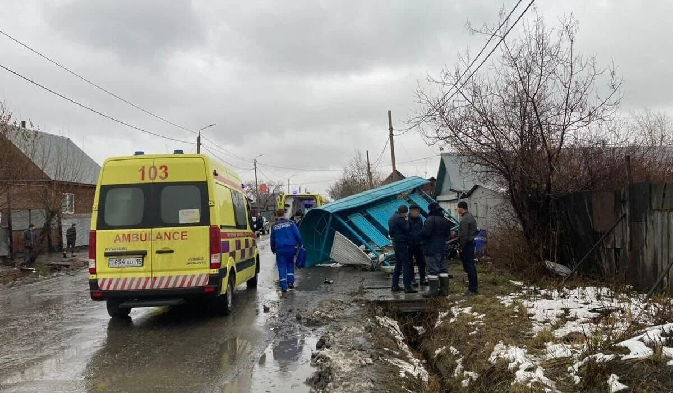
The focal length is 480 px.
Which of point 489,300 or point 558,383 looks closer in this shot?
point 558,383

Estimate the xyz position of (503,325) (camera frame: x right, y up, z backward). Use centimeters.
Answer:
(208, -160, -595)

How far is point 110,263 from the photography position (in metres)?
6.79

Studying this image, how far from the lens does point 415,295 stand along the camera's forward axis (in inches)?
334

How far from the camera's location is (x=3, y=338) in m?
6.51

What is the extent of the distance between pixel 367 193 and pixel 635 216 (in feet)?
28.7

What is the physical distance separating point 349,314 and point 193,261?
2485 millimetres

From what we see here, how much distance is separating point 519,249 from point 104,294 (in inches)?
297

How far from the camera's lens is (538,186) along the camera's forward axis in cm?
905

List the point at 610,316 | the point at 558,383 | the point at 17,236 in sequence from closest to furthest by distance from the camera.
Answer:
the point at 558,383 → the point at 610,316 → the point at 17,236

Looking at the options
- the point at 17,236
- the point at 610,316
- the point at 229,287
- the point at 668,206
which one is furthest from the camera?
the point at 17,236

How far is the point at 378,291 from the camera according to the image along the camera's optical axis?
30.0ft

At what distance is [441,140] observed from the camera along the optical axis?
31.9ft

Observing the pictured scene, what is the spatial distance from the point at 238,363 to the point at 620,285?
5.65 metres

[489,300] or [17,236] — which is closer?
[489,300]

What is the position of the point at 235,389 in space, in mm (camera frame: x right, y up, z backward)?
(-947, -1817, -4508)

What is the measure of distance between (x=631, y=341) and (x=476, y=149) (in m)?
5.54

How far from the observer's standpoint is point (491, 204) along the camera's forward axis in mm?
17734

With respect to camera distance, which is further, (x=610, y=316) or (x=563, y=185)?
(x=563, y=185)

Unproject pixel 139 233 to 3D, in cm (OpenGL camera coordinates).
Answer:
(-282, -52, -684)

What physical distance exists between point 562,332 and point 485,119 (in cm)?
480

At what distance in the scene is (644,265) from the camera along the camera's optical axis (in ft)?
22.7

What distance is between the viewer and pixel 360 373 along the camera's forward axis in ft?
15.7
